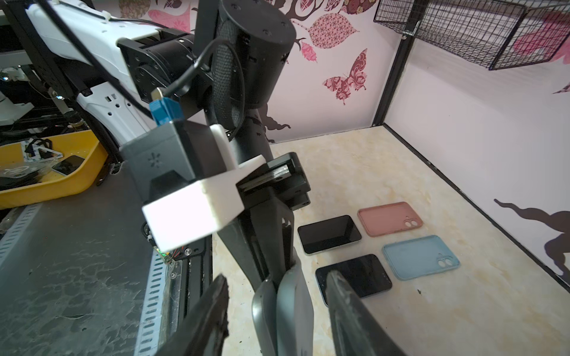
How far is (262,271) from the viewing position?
0.15m

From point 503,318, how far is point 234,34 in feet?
2.03

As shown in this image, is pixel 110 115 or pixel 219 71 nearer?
pixel 219 71

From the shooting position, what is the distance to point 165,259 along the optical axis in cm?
43.8

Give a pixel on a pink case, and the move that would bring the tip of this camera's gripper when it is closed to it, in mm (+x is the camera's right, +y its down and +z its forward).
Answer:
(389, 217), offset (298, 69, 430)

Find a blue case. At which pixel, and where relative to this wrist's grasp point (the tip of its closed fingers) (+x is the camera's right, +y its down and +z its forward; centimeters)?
[419, 257], offset (32.6, 13.8, 35.9)

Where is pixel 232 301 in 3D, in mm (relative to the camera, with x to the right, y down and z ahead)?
(-89, 247, 398)

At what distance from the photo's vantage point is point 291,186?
0.17 meters

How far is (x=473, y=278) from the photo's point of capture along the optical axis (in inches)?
16.66

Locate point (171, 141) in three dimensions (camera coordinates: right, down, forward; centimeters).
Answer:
(-3.9, -1.0, 7.4)

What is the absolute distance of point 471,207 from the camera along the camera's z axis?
547 millimetres

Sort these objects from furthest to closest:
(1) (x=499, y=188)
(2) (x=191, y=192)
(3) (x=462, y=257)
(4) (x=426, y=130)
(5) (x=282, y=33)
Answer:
(4) (x=426, y=130), (1) (x=499, y=188), (3) (x=462, y=257), (5) (x=282, y=33), (2) (x=191, y=192)

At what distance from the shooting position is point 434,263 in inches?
17.43

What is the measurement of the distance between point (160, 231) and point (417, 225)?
1.948 ft

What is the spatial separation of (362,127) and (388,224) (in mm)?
510

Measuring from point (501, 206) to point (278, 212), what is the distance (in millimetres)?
702

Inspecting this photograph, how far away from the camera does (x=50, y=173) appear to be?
0.63 m

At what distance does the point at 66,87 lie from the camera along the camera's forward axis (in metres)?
0.30

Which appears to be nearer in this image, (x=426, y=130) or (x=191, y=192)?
(x=191, y=192)
